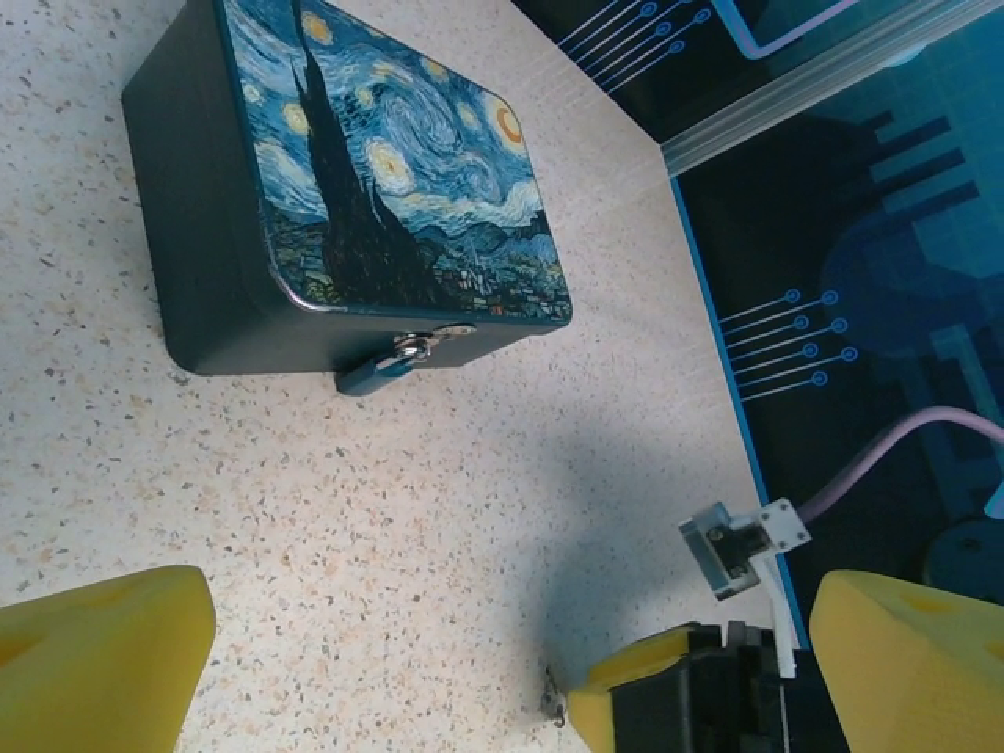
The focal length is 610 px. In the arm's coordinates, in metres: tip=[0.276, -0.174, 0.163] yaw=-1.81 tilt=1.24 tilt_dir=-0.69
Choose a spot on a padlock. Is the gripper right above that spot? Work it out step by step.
Padlock: at (388, 364)
Going straight down, the gripper lands at: (102, 661)
Offset right in the picture ≈ 0.062 m
Offset up in the picture ≈ 0.119 m
Picture right, in the arm's axes = (cos(yaw), sin(yaw)) = (cos(-1.81), sin(-1.81)) = (-0.237, -0.972)
Picture up, in the arm's axes = (-sin(yaw), cos(yaw)) = (0.972, -0.237)
Move = offset right × picture right + offset up × picture up = 0.062 × (-0.237, -0.972) + 0.119 × (0.972, -0.237) = (0.101, -0.088) m
Target = tip + move = (0.276, -0.174) + (0.101, -0.088) = (0.377, -0.262) m
Length of the move = √(0.101² + (-0.088)²) = 0.134 m
Lined up (within 0.02 m)? 0.134 ≥ 0.02, so no
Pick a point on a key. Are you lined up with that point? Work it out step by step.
Key: at (552, 716)
Going straight down, the gripper lands at: (102, 661)
Offset right in the picture ≈ 0.224 m
Offset up in the picture ≈ -0.005 m
Picture right, in the arm's axes = (cos(yaw), sin(yaw)) = (cos(-1.81), sin(-1.81)) = (-0.237, -0.972)
Picture up, in the arm's axes = (-sin(yaw), cos(yaw)) = (0.972, -0.237)
Move = offset right × picture right + offset up × picture up = 0.224 × (-0.237, -0.972) + (-0.005) × (0.972, -0.237) = (-0.058, -0.217) m
Target = tip + move = (0.276, -0.174) + (-0.058, -0.217) = (0.218, -0.391) m
Length of the move = √((-0.058)² + (-0.217)²) = 0.225 m
Lined up (within 0.02 m)? 0.225 ≥ 0.02, so no
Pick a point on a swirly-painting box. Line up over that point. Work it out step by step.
Swirly-painting box: at (377, 174)
Going straight down, the gripper lands at: (102, 661)
Offset right in the picture ≈ 0.012 m
Offset up in the picture ≈ 0.160 m
Picture right, in the arm's axes = (cos(yaw), sin(yaw)) = (cos(-1.81), sin(-1.81)) = (-0.237, -0.972)
Picture up, in the arm's axes = (-sin(yaw), cos(yaw)) = (0.972, -0.237)
Move = offset right × picture right + offset up × picture up = 0.012 × (-0.237, -0.972) + 0.160 × (0.972, -0.237) = (0.153, -0.050) m
Target = tip + move = (0.276, -0.174) + (0.153, -0.050) = (0.429, -0.224) m
Length of the move = √(0.153² + (-0.050)²) = 0.161 m
Already lined up (within 0.02 m)? 0.161 ≥ 0.02, so no
